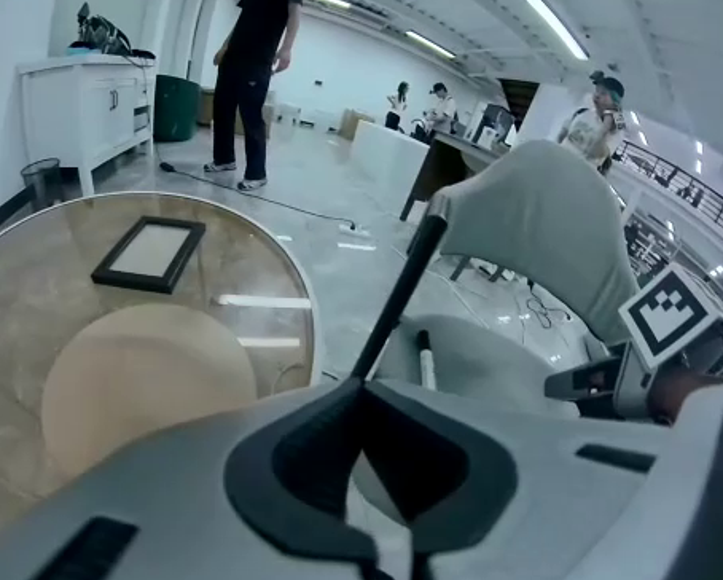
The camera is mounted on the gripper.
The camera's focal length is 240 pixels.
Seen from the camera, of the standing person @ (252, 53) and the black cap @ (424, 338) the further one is the standing person.
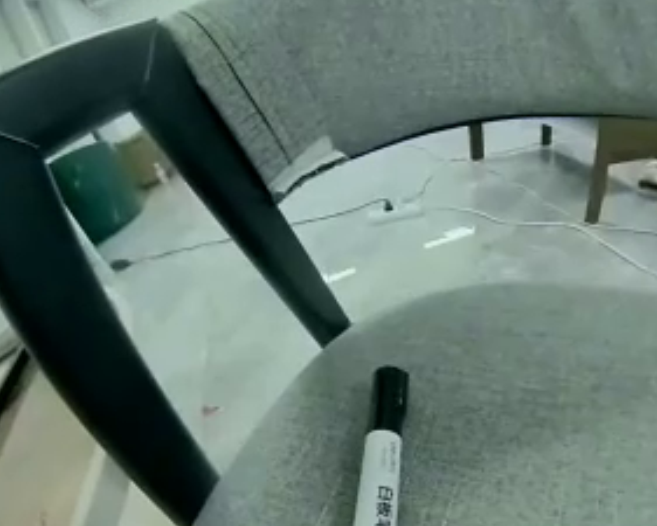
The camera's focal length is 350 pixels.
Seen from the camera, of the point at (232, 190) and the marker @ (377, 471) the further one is the point at (232, 190).
